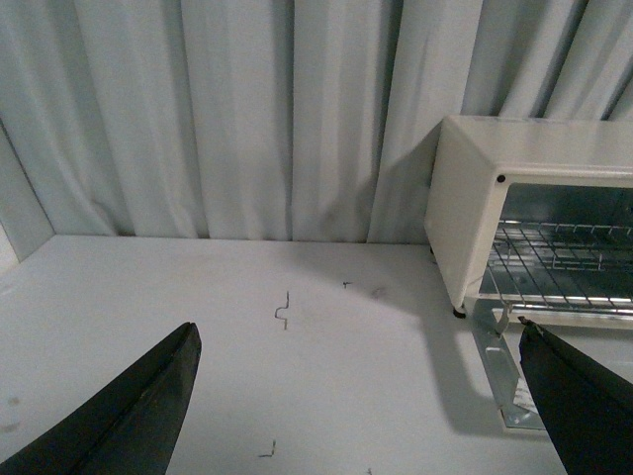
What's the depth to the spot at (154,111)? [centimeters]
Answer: 50.4 cm
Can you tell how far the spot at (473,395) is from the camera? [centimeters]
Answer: 39.0 cm
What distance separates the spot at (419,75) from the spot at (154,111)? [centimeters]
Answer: 33.5 cm
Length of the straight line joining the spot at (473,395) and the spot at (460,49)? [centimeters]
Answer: 38.6 cm
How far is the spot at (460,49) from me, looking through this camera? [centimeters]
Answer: 46.2 cm
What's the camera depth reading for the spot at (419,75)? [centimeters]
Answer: 47.4 cm
